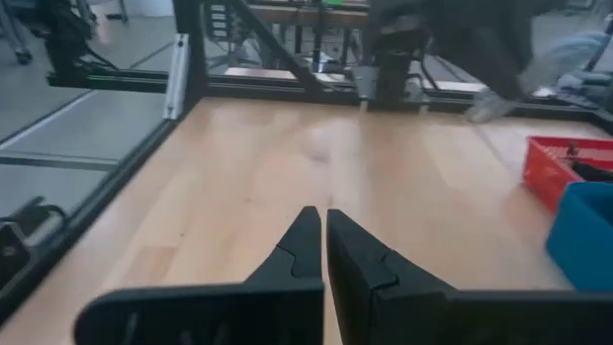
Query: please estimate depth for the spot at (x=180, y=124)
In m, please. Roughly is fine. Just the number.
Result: 0.50
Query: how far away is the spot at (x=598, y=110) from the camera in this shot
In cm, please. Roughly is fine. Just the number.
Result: 58
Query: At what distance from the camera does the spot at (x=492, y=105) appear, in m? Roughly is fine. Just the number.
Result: 0.26
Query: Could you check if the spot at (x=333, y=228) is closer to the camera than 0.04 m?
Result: No
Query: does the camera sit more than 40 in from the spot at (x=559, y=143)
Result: No
